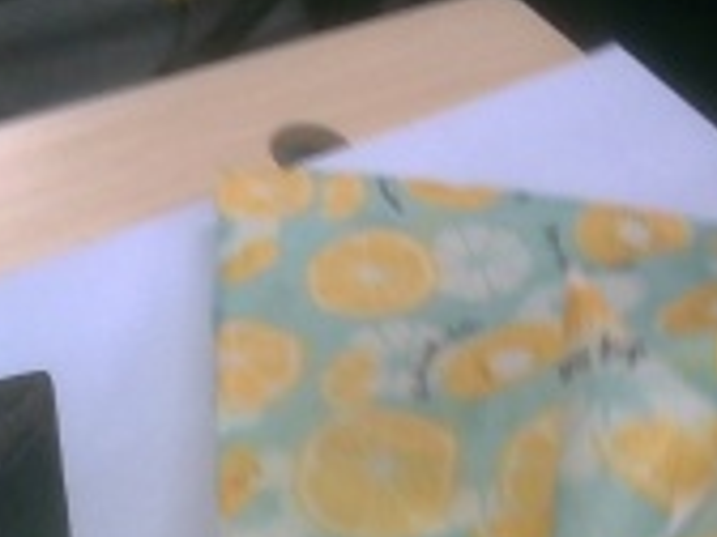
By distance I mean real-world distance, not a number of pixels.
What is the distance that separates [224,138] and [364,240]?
0.172 metres

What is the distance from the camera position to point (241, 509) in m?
0.283

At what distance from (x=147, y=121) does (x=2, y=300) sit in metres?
0.160

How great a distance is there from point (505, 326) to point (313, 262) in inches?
3.20

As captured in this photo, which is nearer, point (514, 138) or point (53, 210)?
point (53, 210)

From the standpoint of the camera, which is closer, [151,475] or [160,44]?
[151,475]

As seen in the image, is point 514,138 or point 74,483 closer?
point 74,483

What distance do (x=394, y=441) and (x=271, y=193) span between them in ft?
0.458

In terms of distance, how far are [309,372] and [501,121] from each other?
0.276 metres

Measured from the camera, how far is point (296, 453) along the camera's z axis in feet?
0.986

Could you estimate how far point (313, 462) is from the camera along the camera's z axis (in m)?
0.297

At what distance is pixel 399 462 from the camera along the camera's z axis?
0.296 meters

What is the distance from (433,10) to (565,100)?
0.432 ft

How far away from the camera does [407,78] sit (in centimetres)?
59.6

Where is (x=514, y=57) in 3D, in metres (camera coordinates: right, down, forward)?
(0.105, -0.141, 0.640)

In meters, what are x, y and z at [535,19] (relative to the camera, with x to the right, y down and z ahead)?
(0.127, -0.178, 0.683)

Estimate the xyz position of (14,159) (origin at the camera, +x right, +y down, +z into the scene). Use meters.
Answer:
(-0.172, -0.054, 0.467)

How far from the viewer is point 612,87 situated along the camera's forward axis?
60.9 cm

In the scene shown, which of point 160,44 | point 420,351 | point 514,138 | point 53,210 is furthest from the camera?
point 160,44

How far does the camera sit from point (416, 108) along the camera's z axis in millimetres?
576

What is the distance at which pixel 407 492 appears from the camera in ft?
0.938

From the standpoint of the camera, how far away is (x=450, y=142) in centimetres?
52.5

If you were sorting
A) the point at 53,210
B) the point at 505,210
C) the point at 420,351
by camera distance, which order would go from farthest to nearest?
the point at 53,210, the point at 505,210, the point at 420,351
